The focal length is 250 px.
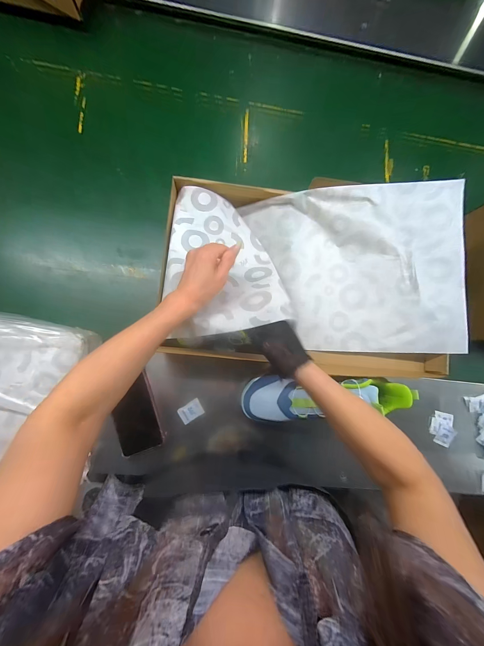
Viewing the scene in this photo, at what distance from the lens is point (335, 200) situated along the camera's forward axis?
441 mm

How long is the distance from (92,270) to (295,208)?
1.412 feet

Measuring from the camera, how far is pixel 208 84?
0.640 m

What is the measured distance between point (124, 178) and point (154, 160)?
0.089 m

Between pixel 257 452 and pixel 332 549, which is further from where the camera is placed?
pixel 257 452

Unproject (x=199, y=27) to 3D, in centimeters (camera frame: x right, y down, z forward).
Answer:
(-10.6, -72.9, 62.4)

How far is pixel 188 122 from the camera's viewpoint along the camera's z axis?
24.51 inches

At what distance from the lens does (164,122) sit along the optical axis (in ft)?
1.986

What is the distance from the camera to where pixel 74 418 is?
0.249 meters

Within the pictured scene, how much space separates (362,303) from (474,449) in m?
0.452

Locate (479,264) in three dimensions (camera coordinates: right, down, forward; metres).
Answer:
(0.528, -0.129, 0.563)

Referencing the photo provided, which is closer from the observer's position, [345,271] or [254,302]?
[254,302]

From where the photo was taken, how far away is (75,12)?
545 millimetres

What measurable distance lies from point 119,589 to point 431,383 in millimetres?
753

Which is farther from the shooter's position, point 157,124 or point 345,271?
point 157,124

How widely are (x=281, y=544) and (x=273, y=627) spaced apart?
0.055 metres

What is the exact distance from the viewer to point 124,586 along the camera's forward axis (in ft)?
0.481

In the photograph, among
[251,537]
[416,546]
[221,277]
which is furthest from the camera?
[221,277]

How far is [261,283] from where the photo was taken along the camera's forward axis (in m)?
0.417

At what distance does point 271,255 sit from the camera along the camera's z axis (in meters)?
0.491

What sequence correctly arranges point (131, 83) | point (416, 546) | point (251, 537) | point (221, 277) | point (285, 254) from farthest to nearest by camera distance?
point (131, 83), point (285, 254), point (221, 277), point (416, 546), point (251, 537)

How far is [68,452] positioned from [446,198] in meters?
0.646

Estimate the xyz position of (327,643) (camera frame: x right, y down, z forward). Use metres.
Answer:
(0.041, 0.153, 0.121)
